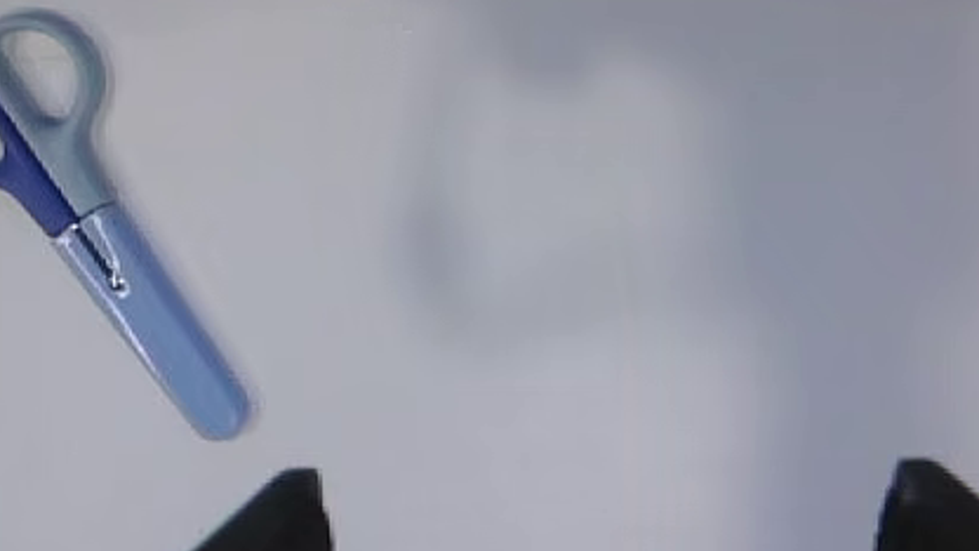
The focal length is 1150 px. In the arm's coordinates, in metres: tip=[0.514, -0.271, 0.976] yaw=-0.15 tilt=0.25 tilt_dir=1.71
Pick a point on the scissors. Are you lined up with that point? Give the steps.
Scissors: at (48, 168)
Spot straight below the gripper: (637, 221)
Error right in the image ≈ -0.155 m
Error up in the image ≈ 0.013 m
Image right, in the arm's axes = (cos(yaw), sin(yaw)) = (cos(-0.15), sin(-0.15)) = (0.989, -0.149)
Image up, in the arm's axes = (-sin(yaw), cos(yaw)) = (0.149, 0.989)
Move = error right × image right + error up × image up = -0.155 × (0.989, -0.149) + 0.013 × (0.149, 0.989) = (-0.151, 0.036) m
Goal = tip + move = (0.514, -0.271) + (-0.151, 0.036) = (0.363, -0.235) m
Distance to move = √((-0.151)² + 0.036²) = 0.155 m
Lined up (within 0.02 m)? 0.155 ≥ 0.02, so no
